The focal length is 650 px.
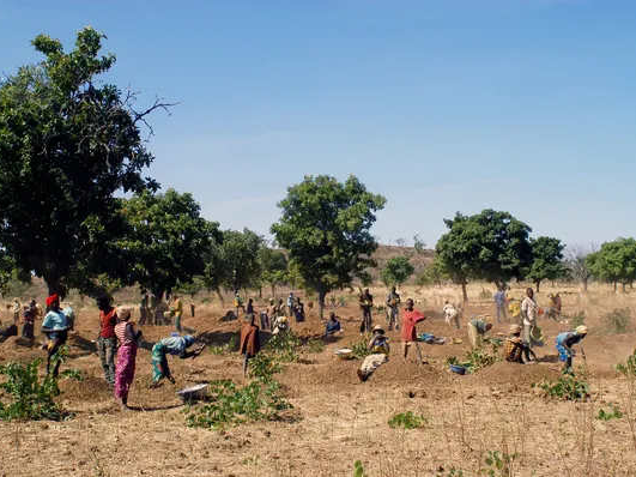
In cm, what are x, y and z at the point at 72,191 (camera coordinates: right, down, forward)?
(-688, -133, 1808)

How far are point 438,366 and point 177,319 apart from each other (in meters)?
11.5

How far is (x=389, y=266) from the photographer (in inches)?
2352

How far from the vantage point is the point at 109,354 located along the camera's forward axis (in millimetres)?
11106

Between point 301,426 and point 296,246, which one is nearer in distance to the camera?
point 301,426

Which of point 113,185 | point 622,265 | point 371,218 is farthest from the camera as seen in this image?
point 622,265

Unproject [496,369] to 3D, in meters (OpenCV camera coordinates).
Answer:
(3.39, 2.49, 12.40)

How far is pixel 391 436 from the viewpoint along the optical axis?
329 inches

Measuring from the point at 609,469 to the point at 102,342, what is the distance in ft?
26.5

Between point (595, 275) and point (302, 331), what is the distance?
40.9 metres

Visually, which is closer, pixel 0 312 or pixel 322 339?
pixel 322 339

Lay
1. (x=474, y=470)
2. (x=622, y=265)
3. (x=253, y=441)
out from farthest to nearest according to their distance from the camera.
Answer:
(x=622, y=265) > (x=253, y=441) > (x=474, y=470)

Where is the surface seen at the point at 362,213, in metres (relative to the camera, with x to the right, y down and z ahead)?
(1.74, -0.96, 25.53)

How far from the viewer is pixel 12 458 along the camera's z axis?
23.0 feet

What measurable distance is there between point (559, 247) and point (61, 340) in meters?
41.2

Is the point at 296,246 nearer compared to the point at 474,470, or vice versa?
the point at 474,470

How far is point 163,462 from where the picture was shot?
7.09 m

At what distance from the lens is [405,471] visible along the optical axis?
6.84 m

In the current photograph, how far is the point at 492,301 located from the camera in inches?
1526

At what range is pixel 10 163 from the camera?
17.1 metres

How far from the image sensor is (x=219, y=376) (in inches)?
539

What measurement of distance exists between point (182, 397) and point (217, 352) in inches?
312

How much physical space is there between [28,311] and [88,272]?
2540 millimetres
